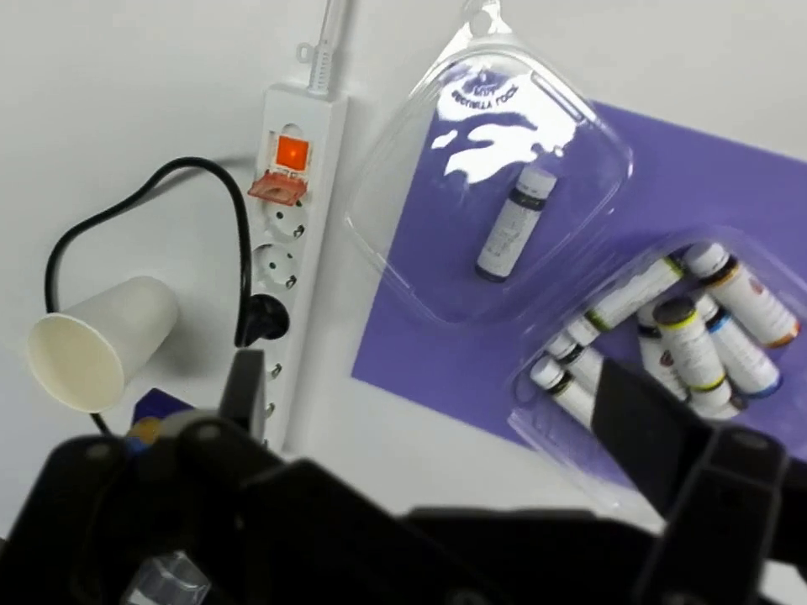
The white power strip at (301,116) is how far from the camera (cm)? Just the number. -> 40.7
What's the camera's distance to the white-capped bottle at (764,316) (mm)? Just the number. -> 379
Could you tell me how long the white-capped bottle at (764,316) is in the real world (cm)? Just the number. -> 8.7
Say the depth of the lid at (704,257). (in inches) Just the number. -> 14.7
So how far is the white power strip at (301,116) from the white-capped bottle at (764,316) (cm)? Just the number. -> 31.5
